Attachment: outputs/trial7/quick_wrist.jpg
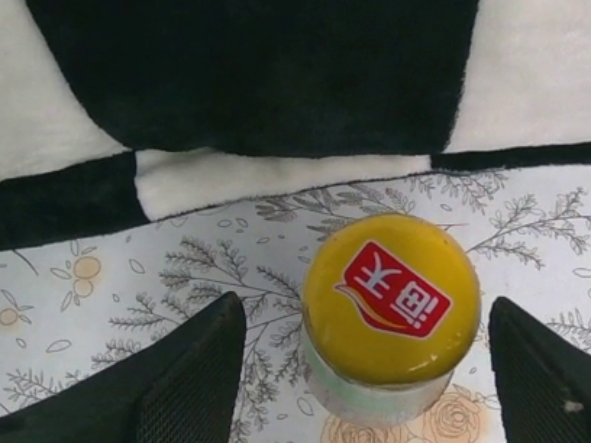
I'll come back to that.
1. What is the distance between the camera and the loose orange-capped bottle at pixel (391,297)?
109 millimeters
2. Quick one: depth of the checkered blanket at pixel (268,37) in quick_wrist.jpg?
223 millimeters
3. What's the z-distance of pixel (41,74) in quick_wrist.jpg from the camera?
216 millimeters
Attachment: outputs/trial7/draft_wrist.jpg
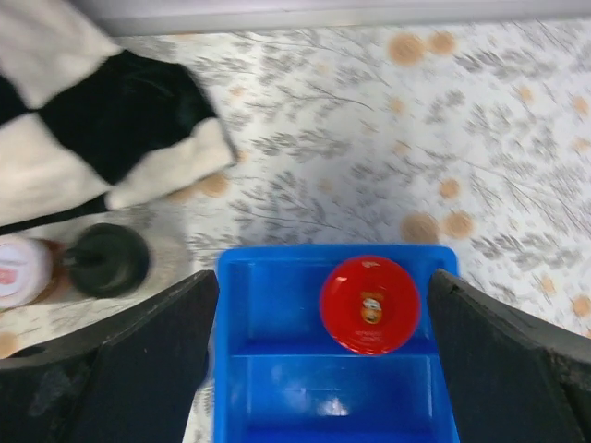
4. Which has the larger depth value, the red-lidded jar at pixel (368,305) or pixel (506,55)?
pixel (506,55)
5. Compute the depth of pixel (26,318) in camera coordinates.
442 millimeters
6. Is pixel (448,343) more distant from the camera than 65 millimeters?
yes
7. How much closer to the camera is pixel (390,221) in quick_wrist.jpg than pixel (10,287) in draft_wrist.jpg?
232 millimeters
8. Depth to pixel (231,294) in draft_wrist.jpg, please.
346 millimeters
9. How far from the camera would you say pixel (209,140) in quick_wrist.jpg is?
291 millimeters
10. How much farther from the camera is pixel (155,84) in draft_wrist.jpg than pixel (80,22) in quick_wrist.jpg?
230 millimeters
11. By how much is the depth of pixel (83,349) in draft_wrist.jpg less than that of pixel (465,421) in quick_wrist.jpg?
200 millimeters
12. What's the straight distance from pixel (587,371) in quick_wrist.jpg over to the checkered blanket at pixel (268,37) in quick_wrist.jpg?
166 millimeters
